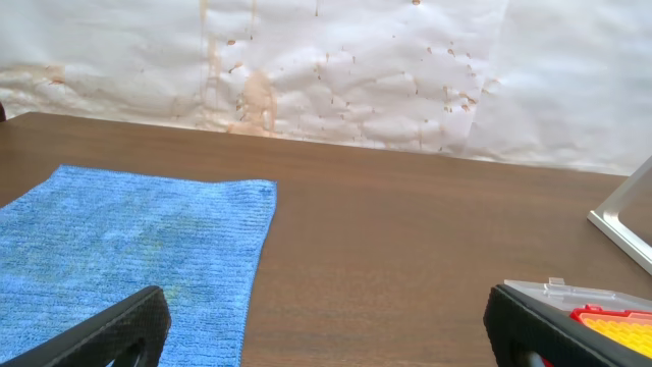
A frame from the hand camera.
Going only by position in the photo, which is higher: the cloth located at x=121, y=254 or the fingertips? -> the cloth located at x=121, y=254
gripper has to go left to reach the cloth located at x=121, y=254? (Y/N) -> Y
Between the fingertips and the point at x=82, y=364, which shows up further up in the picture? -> the fingertips
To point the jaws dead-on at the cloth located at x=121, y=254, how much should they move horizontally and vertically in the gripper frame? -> left by 206 millimetres, down by 132 millimetres
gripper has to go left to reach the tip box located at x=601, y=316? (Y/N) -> N
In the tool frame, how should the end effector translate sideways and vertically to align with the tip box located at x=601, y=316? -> right by 207 millimetres, down by 126 millimetres
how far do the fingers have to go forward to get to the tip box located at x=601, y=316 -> 120 millimetres
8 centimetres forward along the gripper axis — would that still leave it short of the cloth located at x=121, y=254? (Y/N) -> Y
